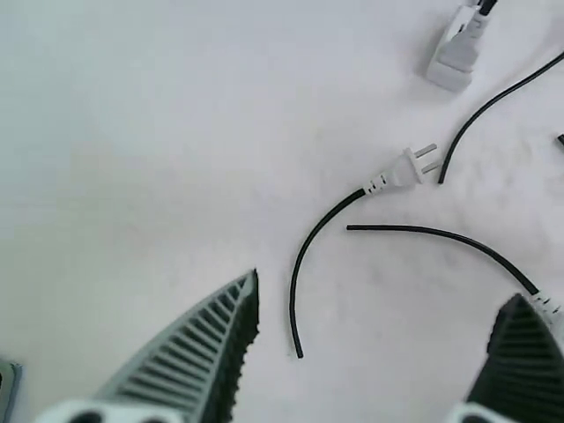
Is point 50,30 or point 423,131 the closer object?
point 423,131

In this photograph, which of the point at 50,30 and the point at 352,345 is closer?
the point at 352,345

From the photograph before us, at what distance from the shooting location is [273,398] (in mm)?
260

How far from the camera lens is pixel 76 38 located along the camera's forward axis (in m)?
0.312

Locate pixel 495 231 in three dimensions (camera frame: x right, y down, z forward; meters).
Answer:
(0.137, 0.012, 0.258)

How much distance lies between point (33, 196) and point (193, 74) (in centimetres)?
15.1

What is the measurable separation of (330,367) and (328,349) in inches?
0.46

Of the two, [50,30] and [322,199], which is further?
[50,30]

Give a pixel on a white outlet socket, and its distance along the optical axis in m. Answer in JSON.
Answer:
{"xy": [449, 77], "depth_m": 0.271}

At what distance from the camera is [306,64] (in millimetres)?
288

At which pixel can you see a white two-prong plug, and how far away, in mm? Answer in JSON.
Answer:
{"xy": [410, 166], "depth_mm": 265}

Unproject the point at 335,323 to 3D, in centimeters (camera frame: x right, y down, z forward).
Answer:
(3.4, 7.2, 26.0)

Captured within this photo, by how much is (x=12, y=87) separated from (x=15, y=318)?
0.179 meters

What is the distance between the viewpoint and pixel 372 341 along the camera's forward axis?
25.6 centimetres

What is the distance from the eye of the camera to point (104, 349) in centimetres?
27.9

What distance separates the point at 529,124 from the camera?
0.264 m

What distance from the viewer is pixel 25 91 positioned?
313 millimetres

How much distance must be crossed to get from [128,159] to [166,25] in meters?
0.108

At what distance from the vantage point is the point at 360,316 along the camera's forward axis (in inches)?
10.17
